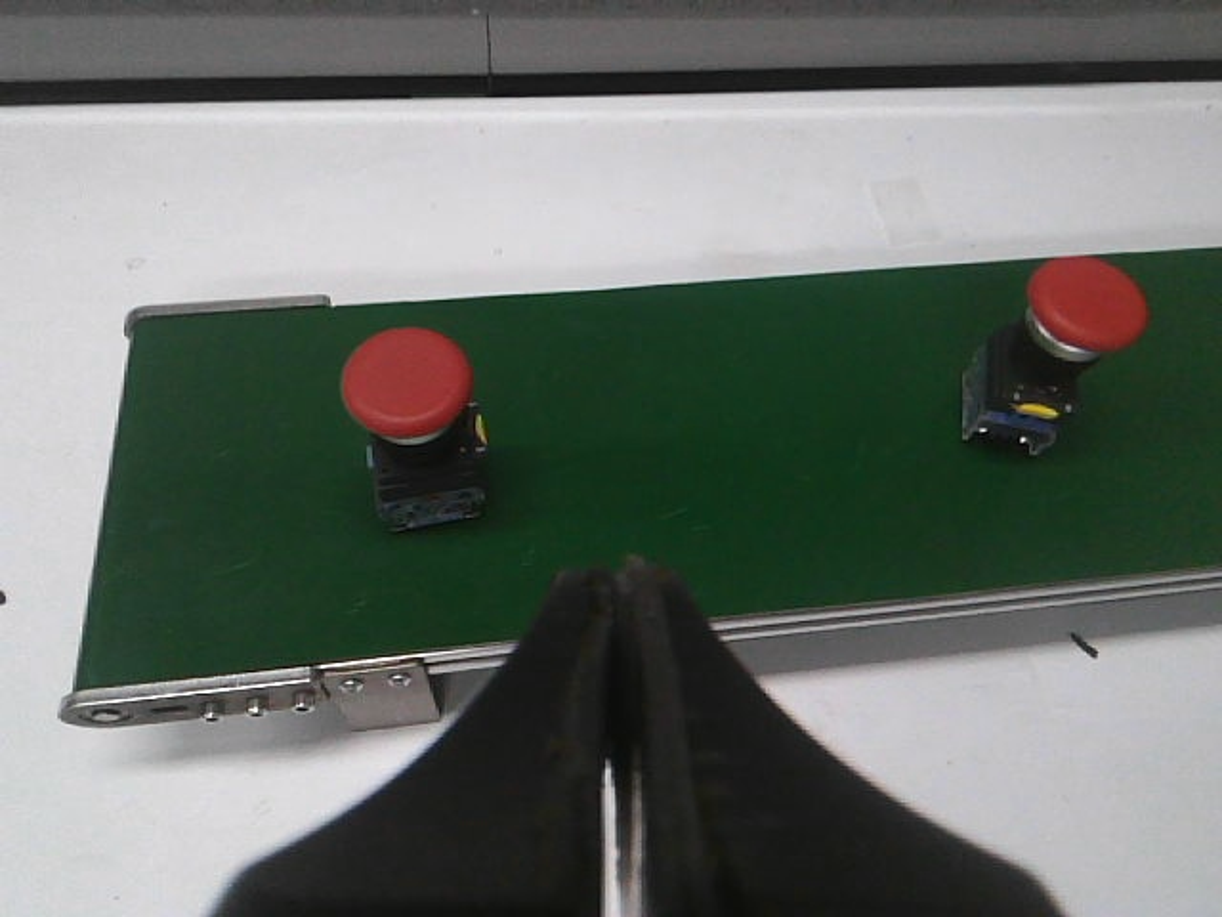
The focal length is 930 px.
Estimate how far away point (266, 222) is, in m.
0.487
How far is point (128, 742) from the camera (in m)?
0.352
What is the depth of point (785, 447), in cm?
35.7
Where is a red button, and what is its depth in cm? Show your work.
Position in the image: (405, 383)
Edge pixels: (342, 383), (472, 383)
Size in the image = 472 - 342 = 130 px
Real size ≈ 3.9 cm
Distance from the camera = focal length · real size / size in the image = 930 · 3.9 / 130 = 27.9 cm
